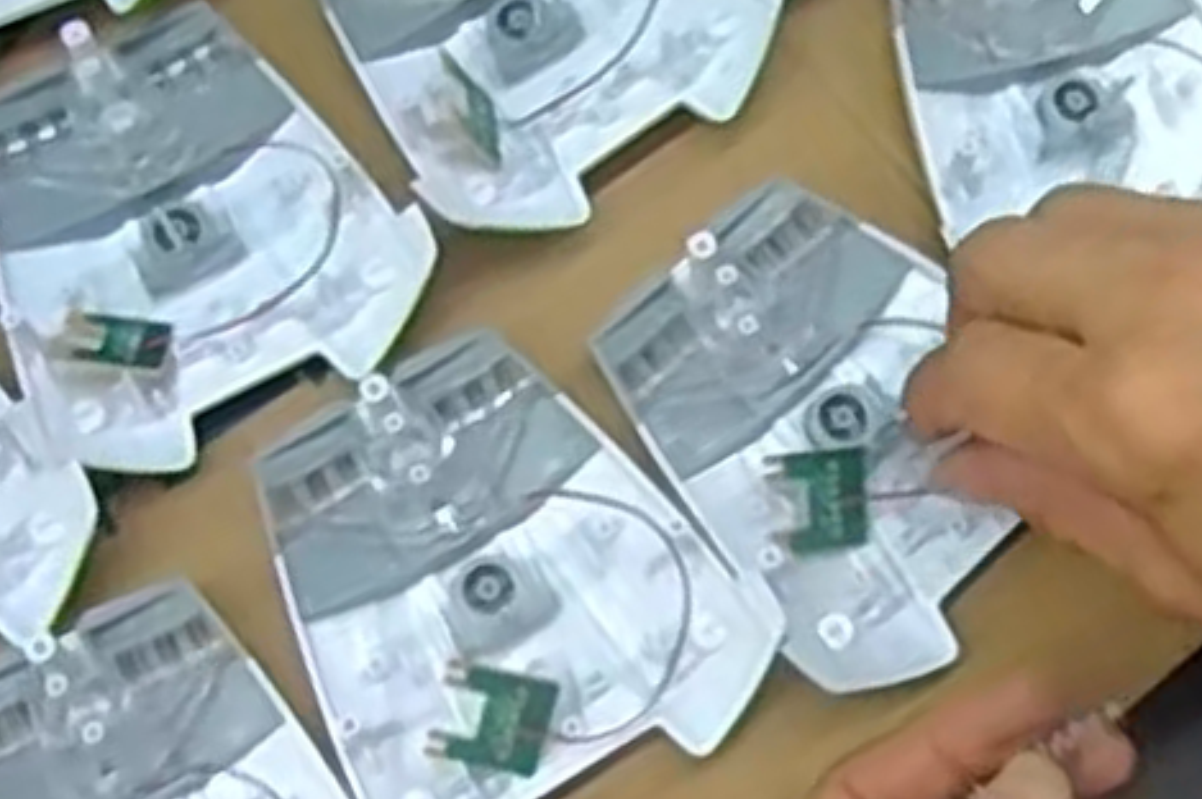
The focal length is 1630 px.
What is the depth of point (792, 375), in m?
0.373
